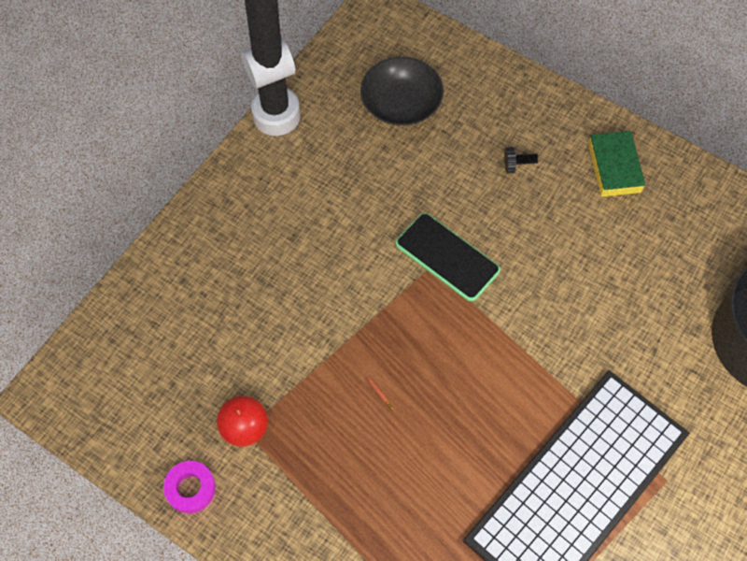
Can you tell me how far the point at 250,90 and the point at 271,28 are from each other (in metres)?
1.015

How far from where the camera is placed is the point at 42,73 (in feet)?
7.632

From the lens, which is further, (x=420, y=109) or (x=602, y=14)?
(x=602, y=14)

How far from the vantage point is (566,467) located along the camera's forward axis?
1.274m

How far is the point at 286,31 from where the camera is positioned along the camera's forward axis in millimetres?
2374

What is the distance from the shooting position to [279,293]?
1.403 m

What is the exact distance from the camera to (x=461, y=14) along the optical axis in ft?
7.845

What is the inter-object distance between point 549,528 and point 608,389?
20.2 cm

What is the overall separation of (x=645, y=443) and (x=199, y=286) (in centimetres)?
63.7

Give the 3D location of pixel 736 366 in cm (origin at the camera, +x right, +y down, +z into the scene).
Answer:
(47.6, 11.2, 132.0)

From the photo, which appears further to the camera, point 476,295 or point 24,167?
point 24,167

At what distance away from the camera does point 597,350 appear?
1.363m

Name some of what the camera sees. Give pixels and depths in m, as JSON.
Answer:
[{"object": "bolt", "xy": [517, 159], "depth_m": 1.465}]

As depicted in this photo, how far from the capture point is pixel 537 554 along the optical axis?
4.037 ft

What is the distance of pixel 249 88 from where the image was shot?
2304 mm

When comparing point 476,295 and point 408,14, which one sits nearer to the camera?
point 476,295

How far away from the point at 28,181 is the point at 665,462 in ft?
4.995

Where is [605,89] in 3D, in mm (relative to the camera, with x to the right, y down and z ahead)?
(530, -436, 2295)
